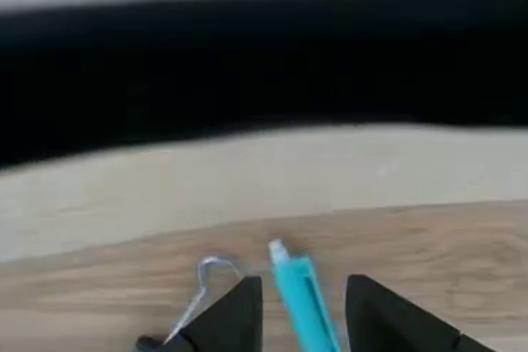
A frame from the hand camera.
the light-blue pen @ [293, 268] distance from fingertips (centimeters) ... 4.6
